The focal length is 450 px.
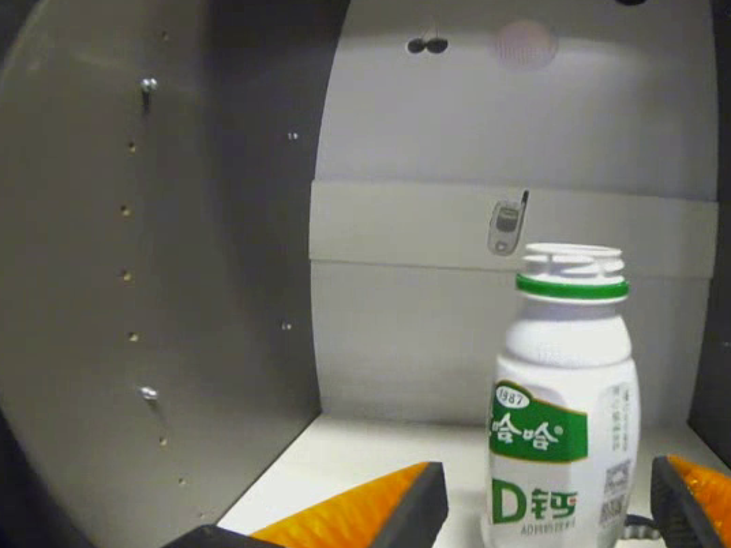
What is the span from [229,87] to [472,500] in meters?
0.38

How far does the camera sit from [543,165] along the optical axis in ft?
1.18

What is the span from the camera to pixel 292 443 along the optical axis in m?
0.40

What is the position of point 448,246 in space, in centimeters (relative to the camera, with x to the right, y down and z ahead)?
(7.5, -2.9, 39.2)

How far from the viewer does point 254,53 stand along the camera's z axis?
287 millimetres

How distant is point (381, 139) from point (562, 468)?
1.148 feet

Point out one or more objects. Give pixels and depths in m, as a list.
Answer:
- white bottle [555,432]: 0.135 m

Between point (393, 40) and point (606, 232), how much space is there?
0.30 meters

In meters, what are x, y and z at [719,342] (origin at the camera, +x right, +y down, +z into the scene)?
(0.309, 0.077, 0.292)

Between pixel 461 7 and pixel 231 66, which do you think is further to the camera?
pixel 461 7

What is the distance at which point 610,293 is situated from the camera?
13.4cm

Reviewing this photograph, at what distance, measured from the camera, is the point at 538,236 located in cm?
36.5

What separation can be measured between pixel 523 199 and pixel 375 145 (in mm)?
151

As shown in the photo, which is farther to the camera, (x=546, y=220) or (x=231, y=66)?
(x=546, y=220)

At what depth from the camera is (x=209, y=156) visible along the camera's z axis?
0.27 meters

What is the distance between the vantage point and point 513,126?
0.36 metres

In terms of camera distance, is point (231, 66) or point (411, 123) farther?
point (411, 123)

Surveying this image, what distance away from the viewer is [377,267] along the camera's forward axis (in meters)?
0.41
